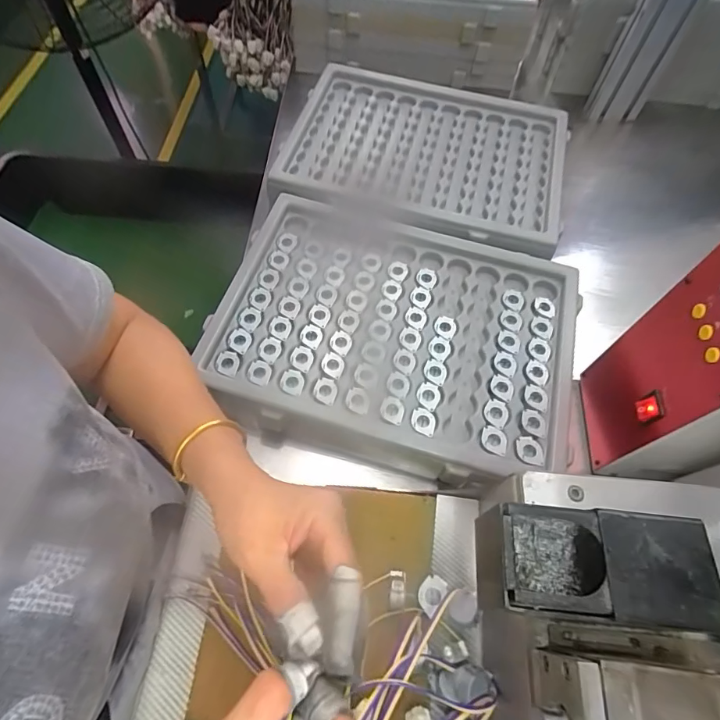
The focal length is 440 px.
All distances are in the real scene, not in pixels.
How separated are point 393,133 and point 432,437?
0.488 meters

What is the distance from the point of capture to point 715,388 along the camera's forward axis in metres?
0.322

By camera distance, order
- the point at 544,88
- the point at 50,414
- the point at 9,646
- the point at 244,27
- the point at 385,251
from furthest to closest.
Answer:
1. the point at 244,27
2. the point at 544,88
3. the point at 385,251
4. the point at 50,414
5. the point at 9,646

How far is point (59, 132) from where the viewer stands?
115.7 centimetres

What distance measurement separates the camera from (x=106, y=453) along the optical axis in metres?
0.249

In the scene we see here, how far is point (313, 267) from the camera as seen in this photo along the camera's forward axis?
53.5 centimetres

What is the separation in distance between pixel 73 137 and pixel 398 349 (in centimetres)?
120.2

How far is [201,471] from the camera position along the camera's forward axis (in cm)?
29.1

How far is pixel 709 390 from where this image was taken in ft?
1.079

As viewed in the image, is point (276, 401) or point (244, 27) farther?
point (244, 27)

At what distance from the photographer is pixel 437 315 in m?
0.518

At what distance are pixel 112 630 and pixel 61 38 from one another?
4.218ft

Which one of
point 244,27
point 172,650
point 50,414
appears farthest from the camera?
point 244,27

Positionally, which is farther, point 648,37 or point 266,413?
point 648,37

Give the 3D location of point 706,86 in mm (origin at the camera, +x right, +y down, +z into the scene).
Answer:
(657, -520, 834)

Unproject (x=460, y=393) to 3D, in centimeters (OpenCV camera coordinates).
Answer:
(10.9, 3.6, 47.7)

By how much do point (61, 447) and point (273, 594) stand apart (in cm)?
13.4

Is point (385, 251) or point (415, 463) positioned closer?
point (415, 463)

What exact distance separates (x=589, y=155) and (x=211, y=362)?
0.765 m

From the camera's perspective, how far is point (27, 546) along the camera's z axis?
21.0cm

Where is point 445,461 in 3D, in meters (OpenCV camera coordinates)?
(0.083, 0.098, 0.424)

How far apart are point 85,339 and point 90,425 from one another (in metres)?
0.093

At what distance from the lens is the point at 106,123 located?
1.161 metres
